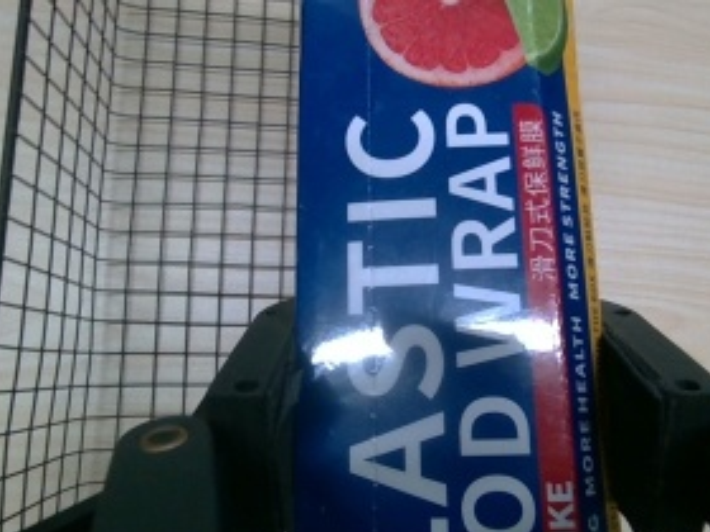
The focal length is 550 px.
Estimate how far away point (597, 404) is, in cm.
8.2
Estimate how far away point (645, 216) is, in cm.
27.5
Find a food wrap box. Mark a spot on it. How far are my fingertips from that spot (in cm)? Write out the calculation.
Where the fingertips would meet: pixel (437, 340), depth: about 11.4 cm
Food wrap box: pixel (455, 513), depth: about 7.8 cm
Forward = object depth - fingertip depth = 7.8 - 11.4 = -3.6 cm
Right of the fingertips: about -0.1 cm
Down from the fingertips: about 2.2 cm
Distance = sqrt(forward^2 + right^2 + down^2) = sqrt((-3.6)^2 + (-0.1)^2 + 2.2^2) = 4.2 cm
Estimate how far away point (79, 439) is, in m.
0.224
